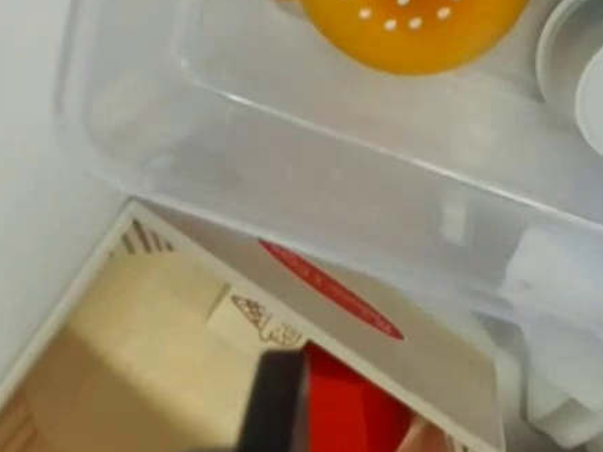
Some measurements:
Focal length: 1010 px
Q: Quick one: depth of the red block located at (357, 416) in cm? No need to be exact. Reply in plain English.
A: Judging by eye, the red block located at (357, 416) is 33 cm from the camera.
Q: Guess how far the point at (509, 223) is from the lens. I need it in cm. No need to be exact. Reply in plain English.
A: Measured from the camera, the point at (509, 223) is 33 cm away.
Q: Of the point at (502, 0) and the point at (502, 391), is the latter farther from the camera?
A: Yep
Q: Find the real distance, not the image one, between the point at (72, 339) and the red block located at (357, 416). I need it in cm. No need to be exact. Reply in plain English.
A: The estimated distance from the red block located at (357, 416) to the point at (72, 339) is 11 cm.
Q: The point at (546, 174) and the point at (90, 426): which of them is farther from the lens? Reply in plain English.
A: Of the pair the point at (546, 174) and the point at (90, 426), the one farther out is the point at (90, 426).
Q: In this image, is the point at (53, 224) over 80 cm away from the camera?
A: Nope
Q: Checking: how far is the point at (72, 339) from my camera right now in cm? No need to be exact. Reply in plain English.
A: The point at (72, 339) is at a depth of 37 cm.
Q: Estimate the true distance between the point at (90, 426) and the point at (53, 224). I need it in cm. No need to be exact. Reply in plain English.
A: The 3D distance between the point at (90, 426) and the point at (53, 224) comes to 8 cm.
